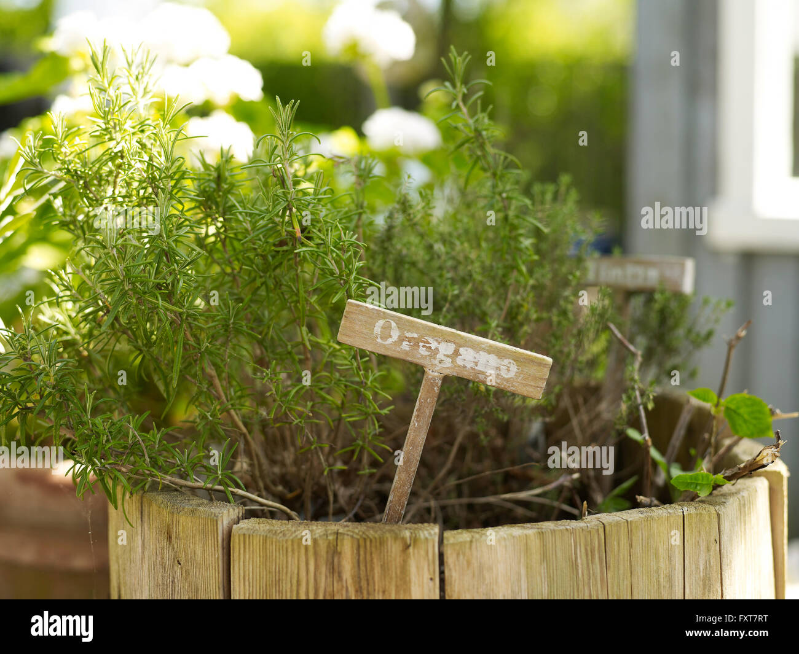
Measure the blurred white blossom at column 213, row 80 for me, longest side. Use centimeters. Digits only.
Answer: 9.3
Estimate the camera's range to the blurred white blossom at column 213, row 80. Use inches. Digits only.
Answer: 33.7
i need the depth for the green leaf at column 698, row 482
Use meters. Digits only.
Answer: 0.690
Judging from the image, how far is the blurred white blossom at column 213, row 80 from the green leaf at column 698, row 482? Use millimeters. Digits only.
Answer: 533
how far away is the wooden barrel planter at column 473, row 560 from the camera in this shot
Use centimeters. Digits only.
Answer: 63.9
